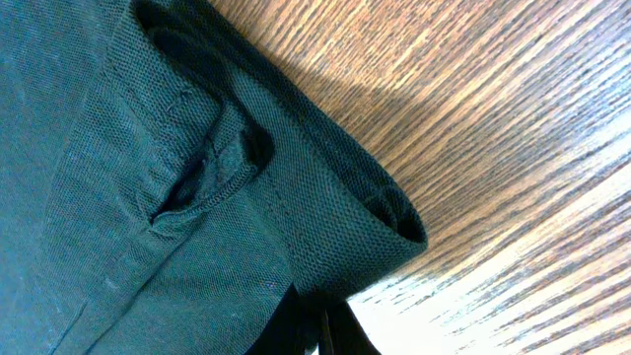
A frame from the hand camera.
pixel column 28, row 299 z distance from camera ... 17.6 cm
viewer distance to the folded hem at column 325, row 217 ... 8.3 cm
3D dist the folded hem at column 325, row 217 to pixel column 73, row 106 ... 11.0 cm
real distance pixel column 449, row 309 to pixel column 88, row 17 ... 14.6 cm
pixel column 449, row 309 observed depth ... 9.0 cm
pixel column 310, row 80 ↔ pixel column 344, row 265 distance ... 5.0 cm
